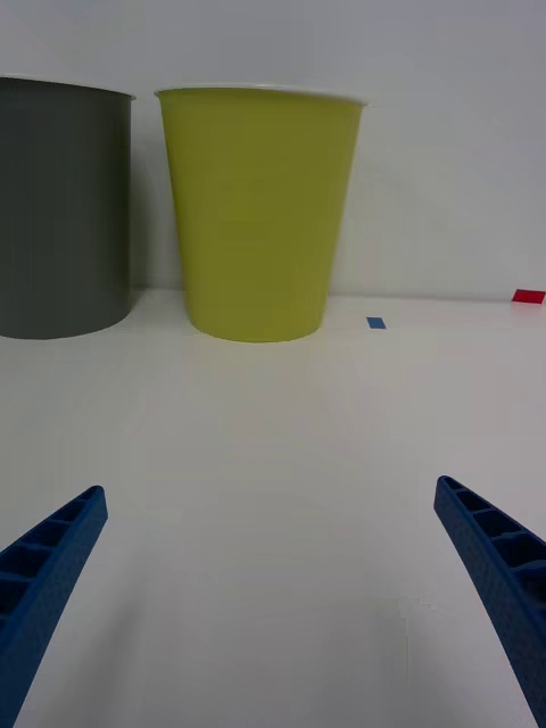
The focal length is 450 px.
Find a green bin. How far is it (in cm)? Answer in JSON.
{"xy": [258, 216], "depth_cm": 40.5}
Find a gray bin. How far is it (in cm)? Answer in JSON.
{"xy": [63, 209], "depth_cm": 40.2}
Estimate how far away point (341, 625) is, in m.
0.193
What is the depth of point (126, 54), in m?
0.491
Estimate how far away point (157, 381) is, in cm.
38.2
